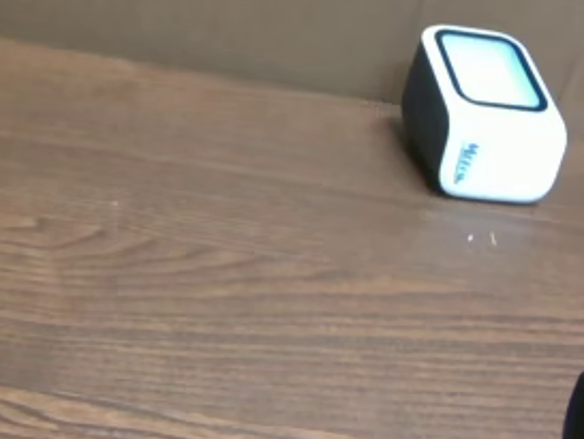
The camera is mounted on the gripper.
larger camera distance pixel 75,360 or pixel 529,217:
pixel 529,217
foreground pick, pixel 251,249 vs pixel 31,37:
pixel 251,249
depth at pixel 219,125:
0.535 metres
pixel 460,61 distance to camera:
0.533 metres
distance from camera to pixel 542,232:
0.513 metres
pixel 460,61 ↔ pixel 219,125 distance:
0.187 metres
